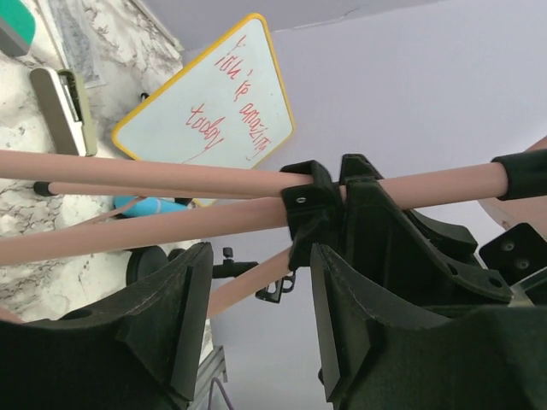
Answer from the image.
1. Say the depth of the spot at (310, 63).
78.6 centimetres
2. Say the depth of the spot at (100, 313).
7.1 centimetres
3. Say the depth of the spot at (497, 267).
24.0 centimetres
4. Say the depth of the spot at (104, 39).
50.6 centimetres
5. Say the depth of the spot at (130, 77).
56.5 centimetres
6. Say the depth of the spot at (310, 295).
77.9 centimetres
